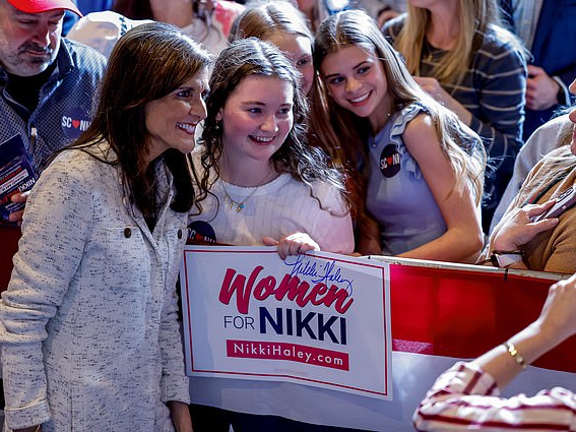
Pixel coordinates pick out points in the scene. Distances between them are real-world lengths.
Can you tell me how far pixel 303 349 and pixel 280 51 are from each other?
41.1 inches

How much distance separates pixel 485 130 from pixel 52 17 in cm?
187

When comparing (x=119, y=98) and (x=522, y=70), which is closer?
(x=119, y=98)

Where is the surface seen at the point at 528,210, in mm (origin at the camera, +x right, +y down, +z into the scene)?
(698, -15, 2453)

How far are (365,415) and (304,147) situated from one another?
2.99 feet

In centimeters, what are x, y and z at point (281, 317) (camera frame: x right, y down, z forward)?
(-2, 31, 255)

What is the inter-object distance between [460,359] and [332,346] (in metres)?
0.37

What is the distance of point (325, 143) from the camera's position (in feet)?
10.5

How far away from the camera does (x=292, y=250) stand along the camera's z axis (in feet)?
8.15

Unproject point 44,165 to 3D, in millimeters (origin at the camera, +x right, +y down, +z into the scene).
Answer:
(-846, -176, 2910)

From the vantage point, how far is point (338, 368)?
2.52 m

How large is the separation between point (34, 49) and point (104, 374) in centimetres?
124

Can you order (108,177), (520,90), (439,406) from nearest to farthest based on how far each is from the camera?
1. (439,406)
2. (108,177)
3. (520,90)

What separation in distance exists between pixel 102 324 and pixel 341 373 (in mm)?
726

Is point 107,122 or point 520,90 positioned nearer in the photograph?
point 107,122

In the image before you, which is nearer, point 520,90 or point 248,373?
point 248,373

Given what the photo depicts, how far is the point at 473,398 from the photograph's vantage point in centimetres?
165

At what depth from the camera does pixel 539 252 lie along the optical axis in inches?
95.3

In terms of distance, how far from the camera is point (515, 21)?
4192 mm

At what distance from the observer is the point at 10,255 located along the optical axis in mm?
2767

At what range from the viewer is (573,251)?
2.27 metres

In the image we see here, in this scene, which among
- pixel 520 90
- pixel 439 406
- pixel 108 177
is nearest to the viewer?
pixel 439 406

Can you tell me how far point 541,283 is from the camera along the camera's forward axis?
227 cm
